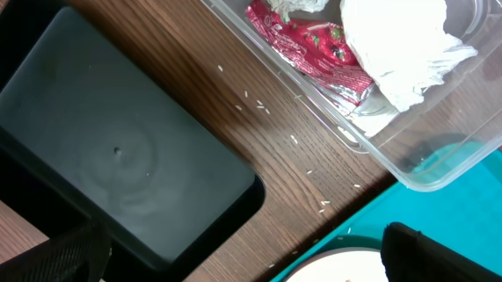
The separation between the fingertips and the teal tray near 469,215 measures 30.7 centimeters.
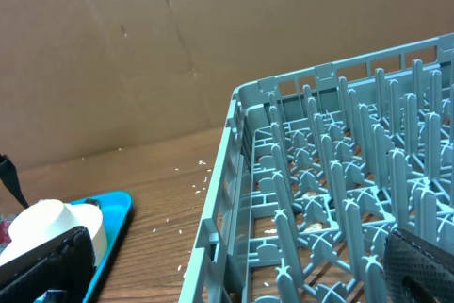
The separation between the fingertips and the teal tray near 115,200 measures 42.8 centimeters.
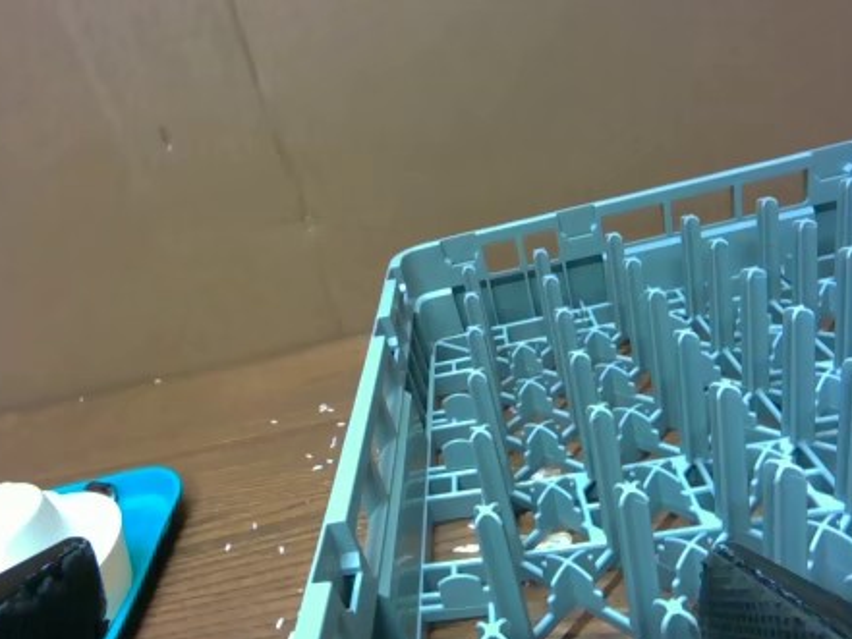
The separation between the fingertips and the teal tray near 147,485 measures 42.8 centimeters.
